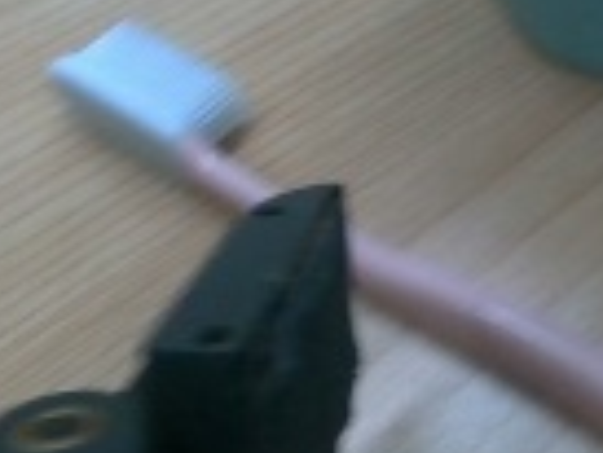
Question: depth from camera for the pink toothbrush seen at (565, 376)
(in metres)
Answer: 0.131 meters

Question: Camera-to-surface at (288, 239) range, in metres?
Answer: 0.095 meters

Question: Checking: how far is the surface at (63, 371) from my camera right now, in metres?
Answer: 0.148 meters

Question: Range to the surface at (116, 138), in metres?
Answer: 0.163 meters

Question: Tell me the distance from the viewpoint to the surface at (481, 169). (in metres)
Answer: 0.149 meters

